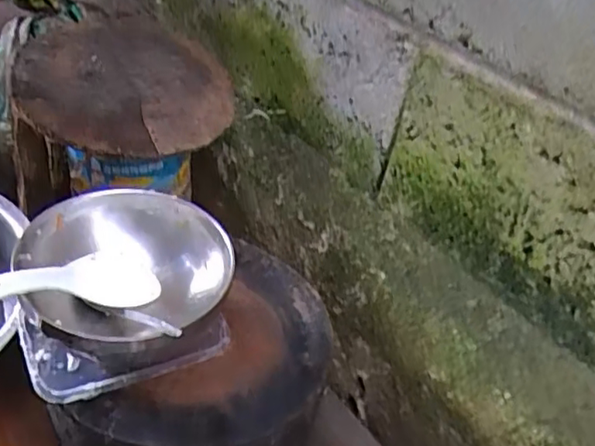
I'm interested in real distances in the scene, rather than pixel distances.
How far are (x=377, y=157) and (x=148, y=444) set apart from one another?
384 millimetres

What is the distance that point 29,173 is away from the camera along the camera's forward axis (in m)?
0.782

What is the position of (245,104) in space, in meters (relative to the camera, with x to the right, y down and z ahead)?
(-0.070, -0.155, 0.814)

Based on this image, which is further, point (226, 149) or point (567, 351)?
point (226, 149)

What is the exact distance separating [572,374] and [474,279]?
0.118 meters

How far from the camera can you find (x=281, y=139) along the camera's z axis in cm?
78.3

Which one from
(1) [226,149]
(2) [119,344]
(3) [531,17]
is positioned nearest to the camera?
(2) [119,344]

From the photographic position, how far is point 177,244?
0.542 m

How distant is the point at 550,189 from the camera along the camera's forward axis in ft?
1.758

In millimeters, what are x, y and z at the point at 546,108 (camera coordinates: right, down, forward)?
(194, -90, 521)

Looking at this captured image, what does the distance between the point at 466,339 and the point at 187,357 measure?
0.257 metres

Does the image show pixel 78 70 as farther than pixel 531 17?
Yes

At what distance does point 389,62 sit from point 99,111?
0.301 meters

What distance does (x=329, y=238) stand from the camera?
68.8cm

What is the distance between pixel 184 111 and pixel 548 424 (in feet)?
1.489

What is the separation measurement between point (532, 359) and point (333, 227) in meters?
0.234

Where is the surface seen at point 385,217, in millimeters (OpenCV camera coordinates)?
(93, -5, 688)

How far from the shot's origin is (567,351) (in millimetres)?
574

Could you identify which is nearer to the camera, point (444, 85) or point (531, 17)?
point (531, 17)

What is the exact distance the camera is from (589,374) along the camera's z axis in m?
0.559

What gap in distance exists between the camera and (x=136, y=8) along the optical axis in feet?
3.141

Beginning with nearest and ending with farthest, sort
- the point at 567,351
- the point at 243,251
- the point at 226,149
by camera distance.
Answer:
the point at 567,351, the point at 243,251, the point at 226,149

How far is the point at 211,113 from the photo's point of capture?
0.668m
